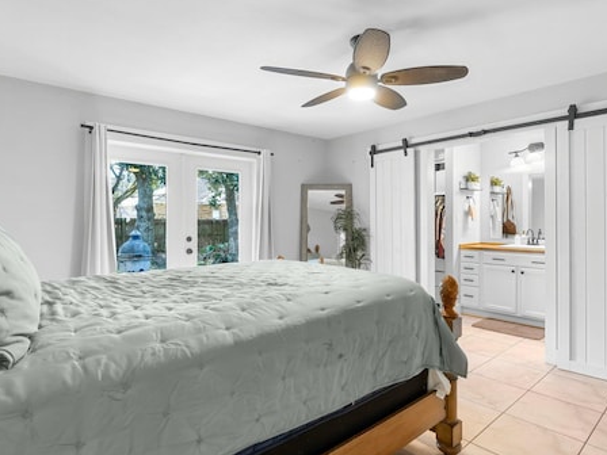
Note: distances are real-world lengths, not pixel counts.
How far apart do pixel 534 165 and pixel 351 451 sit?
185 inches

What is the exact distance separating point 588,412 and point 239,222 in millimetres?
3799

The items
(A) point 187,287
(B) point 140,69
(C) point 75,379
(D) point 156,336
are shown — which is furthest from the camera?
(B) point 140,69

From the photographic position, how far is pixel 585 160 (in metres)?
2.96

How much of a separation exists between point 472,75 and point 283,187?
2659 mm

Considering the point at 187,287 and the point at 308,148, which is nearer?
the point at 187,287

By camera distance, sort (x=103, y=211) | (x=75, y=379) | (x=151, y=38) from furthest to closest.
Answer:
(x=103, y=211), (x=151, y=38), (x=75, y=379)

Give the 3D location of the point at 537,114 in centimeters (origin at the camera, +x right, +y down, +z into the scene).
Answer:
(209, -101, 327)

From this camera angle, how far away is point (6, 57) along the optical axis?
9.39ft

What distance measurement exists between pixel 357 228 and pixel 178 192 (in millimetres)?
2209

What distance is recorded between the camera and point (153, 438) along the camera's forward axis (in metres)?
1.09

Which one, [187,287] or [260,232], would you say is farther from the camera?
[260,232]

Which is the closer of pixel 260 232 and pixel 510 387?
pixel 510 387

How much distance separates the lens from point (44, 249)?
3.38 m

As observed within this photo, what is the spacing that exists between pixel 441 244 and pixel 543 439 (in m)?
3.31

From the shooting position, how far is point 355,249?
4.87 metres

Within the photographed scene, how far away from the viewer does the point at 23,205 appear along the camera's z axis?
330cm

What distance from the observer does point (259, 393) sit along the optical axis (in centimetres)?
131

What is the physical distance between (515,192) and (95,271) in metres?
5.31

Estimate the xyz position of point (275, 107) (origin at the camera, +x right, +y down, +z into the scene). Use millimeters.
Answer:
(-269, -1221, 3924)

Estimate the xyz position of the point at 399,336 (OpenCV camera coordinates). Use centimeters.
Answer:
(47, 53, 183)

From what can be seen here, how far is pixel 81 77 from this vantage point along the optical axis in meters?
3.22

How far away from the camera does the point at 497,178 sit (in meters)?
5.32
